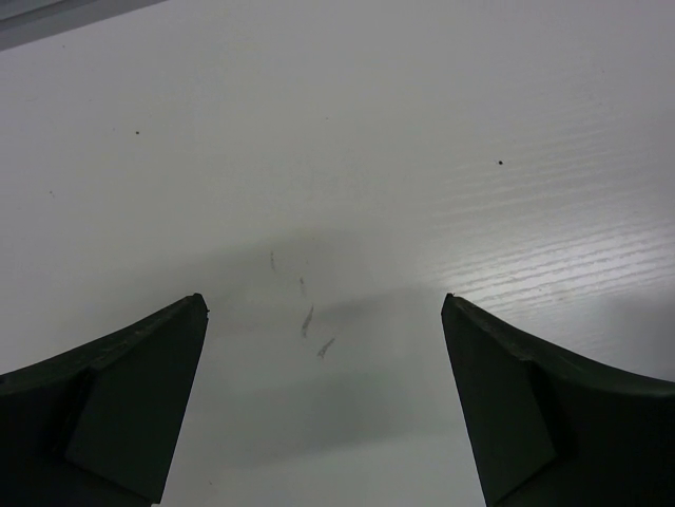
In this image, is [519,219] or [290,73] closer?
[519,219]

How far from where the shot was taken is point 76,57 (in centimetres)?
26.0

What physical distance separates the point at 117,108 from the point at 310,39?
0.127 metres

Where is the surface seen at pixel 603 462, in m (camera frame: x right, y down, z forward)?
(0.039, 0.031, 0.061)

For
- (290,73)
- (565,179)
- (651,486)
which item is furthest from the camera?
(290,73)

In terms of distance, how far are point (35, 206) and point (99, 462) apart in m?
0.234

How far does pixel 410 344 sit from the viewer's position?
0.223 metres

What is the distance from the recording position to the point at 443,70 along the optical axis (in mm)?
232

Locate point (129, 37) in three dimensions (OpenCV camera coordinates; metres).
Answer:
(-0.134, -0.136, 0.258)

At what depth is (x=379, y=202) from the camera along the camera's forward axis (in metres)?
0.231

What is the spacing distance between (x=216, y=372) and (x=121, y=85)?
18.6 centimetres

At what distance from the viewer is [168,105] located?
25.1 centimetres

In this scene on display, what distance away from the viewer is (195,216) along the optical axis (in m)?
0.243

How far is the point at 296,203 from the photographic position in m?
0.237

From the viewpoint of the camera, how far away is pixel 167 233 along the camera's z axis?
245 millimetres

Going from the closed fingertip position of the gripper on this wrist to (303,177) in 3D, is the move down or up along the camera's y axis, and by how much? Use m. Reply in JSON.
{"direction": "up", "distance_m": 0.062}

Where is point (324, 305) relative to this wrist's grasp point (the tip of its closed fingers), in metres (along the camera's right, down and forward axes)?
(-0.003, 0.010, 0.081)

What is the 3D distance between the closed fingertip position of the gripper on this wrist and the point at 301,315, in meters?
0.085

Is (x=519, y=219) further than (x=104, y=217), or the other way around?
(x=104, y=217)

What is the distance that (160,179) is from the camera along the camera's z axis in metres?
0.248

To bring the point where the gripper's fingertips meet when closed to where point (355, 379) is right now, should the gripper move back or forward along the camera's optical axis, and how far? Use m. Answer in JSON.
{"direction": "forward", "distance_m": 0.075}

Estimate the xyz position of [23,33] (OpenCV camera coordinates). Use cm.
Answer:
(-20.5, -14.2, 26.5)

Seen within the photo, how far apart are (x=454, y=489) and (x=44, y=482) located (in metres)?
0.199

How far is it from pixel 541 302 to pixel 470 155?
8.7 centimetres

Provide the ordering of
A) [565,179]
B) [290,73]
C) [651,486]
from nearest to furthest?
[651,486]
[565,179]
[290,73]

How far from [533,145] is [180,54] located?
21.5 cm
